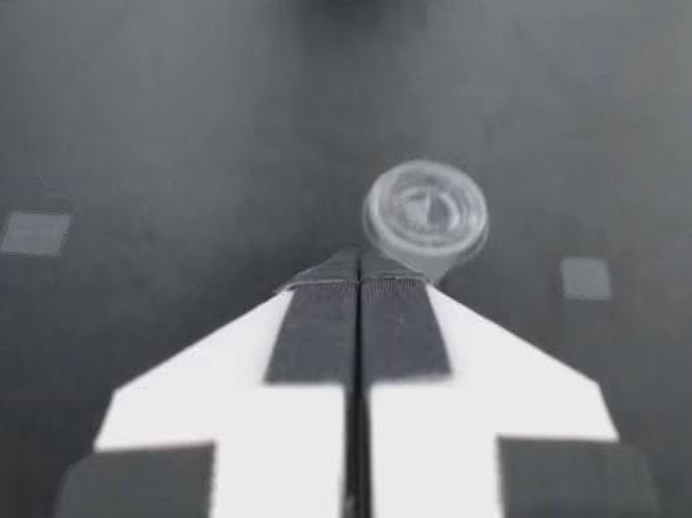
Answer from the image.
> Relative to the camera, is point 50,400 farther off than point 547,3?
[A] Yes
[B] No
[B]
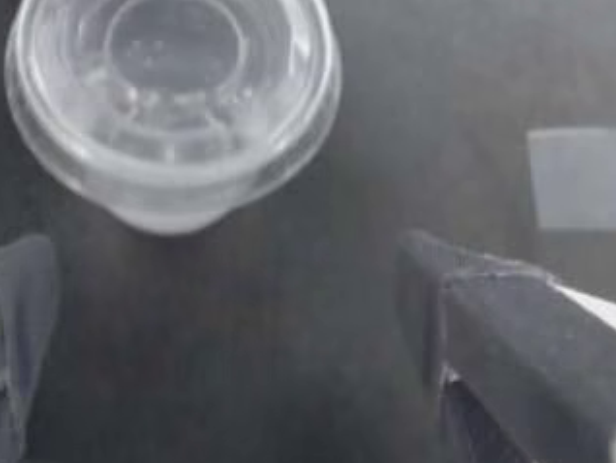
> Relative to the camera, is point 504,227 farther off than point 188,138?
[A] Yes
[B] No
[A]
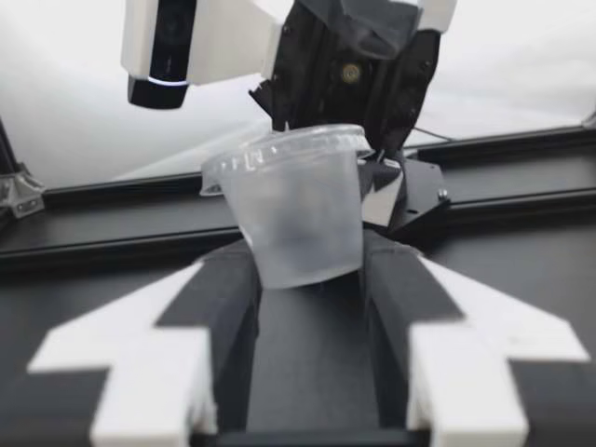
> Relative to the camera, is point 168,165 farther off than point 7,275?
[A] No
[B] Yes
[B]
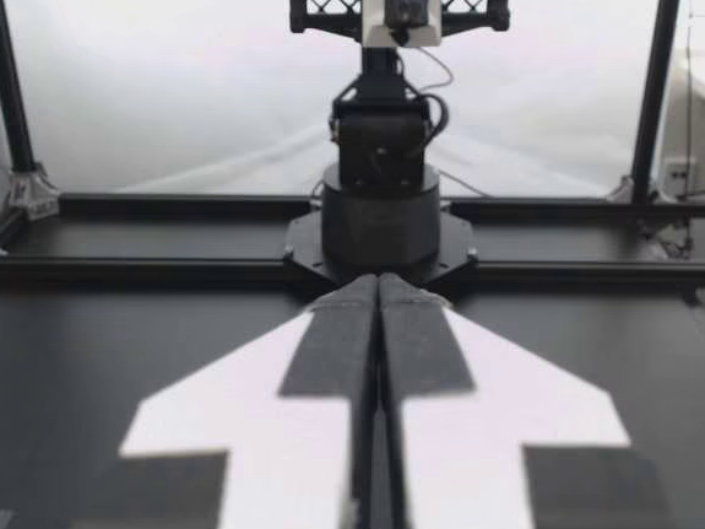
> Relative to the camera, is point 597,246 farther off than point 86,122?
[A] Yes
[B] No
[B]
